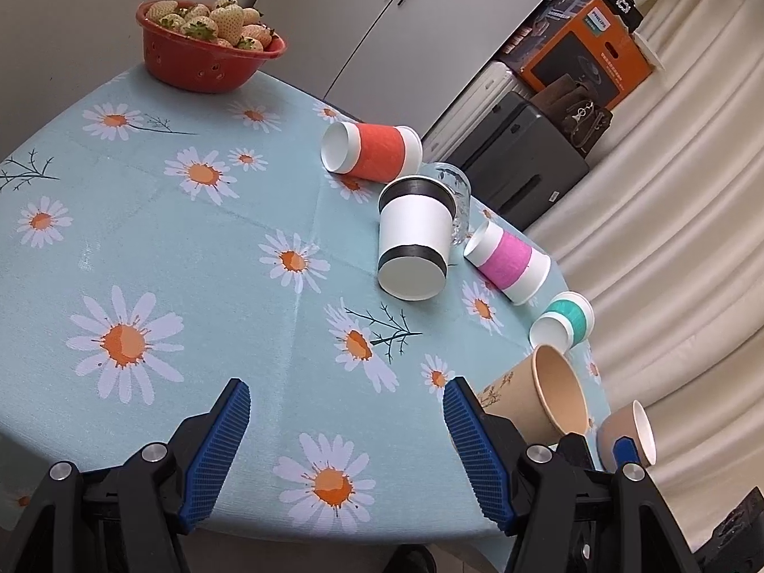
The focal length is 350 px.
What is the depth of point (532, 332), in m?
0.389
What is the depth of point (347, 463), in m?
0.187
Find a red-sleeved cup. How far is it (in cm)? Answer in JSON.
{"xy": [374, 152], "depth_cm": 33.4}
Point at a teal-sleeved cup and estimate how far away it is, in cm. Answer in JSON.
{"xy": [566, 321], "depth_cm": 35.6}
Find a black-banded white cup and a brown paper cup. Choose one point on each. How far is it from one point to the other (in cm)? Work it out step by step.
Black-banded white cup: at (415, 206), depth ~ 28.1 cm
Brown paper cup: at (538, 396), depth ~ 17.7 cm
Difference across the image ~ 14.4 cm
Depth difference = 28.1 - 17.7 = 10.4 cm
Distance = sqrt(difference across the image**2 + depth difference**2) = sqrt(14.4**2 + 10.4**2) = 17.8 cm
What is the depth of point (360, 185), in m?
0.374
